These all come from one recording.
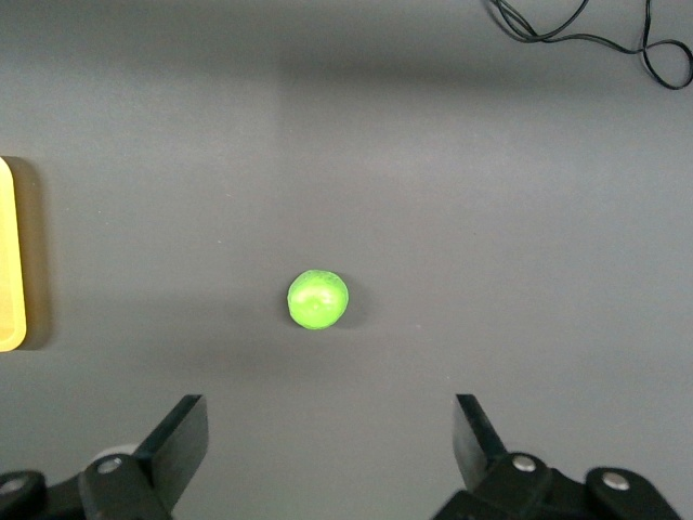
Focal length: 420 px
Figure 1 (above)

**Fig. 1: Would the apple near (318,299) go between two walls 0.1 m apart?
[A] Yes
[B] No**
A

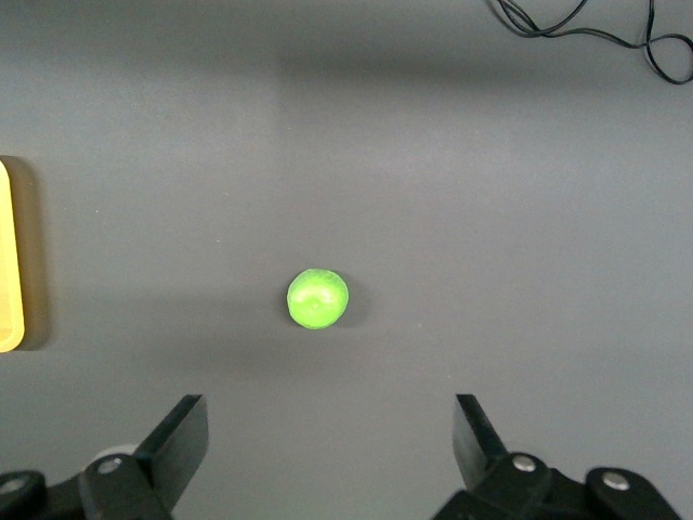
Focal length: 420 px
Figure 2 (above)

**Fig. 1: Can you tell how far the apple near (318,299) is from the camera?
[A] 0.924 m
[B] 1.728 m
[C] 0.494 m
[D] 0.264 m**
C

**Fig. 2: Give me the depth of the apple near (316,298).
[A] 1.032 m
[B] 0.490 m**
B

